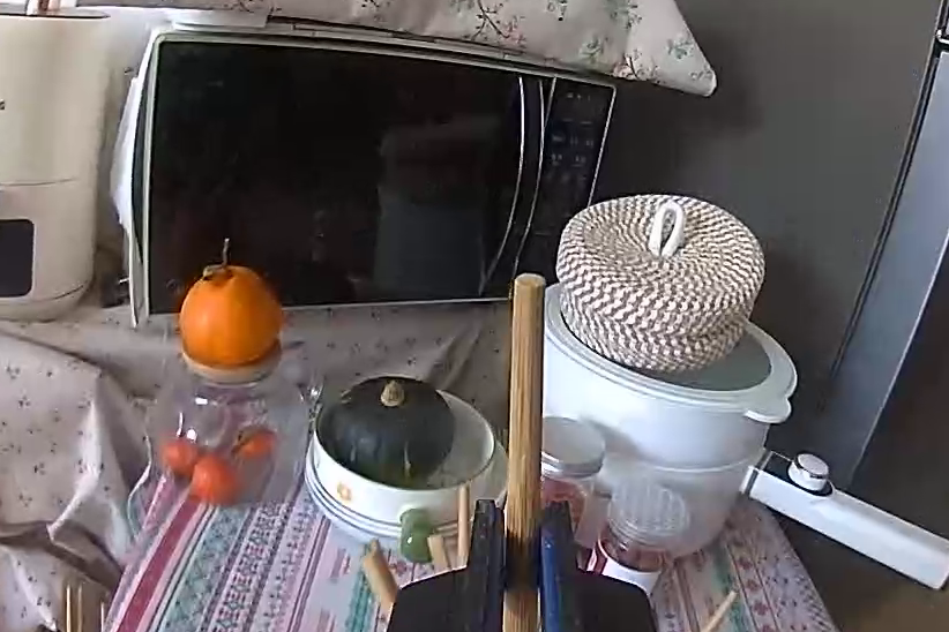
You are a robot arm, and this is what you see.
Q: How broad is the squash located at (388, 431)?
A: The squash located at (388, 431) is roughly 0.103m across.
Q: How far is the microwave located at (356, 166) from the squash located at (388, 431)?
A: The straight-line distance between the microwave located at (356, 166) and the squash located at (388, 431) is 0.239m.
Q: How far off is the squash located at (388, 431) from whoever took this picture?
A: The squash located at (388, 431) has a depth from the camera of 0.548m.
